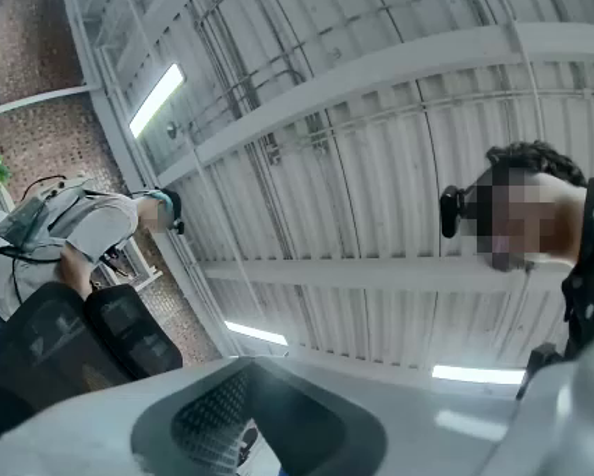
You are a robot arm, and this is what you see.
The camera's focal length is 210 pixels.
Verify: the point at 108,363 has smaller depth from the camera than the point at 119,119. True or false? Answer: True.
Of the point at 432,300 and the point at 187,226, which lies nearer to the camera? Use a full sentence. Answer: Depth-wise, of the point at 432,300 and the point at 187,226, the nearer is the point at 432,300.
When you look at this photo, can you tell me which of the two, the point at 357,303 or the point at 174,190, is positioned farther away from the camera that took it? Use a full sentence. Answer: Of the two, the point at 357,303 and the point at 174,190, the farther is the point at 174,190.
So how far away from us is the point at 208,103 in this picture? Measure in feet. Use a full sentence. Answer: The picture puts the point at 208,103 at a depth of 6.5 feet.
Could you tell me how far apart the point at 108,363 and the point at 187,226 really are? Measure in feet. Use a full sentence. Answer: Taking depth into account, the point at 108,363 and the point at 187,226 are 10.4 feet apart.
